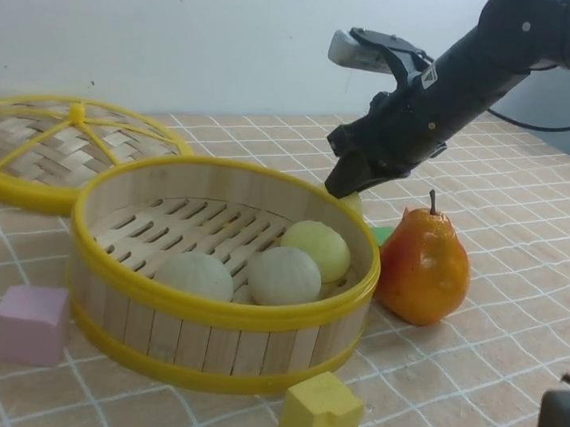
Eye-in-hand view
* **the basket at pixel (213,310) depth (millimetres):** 424
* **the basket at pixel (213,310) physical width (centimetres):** 19.2
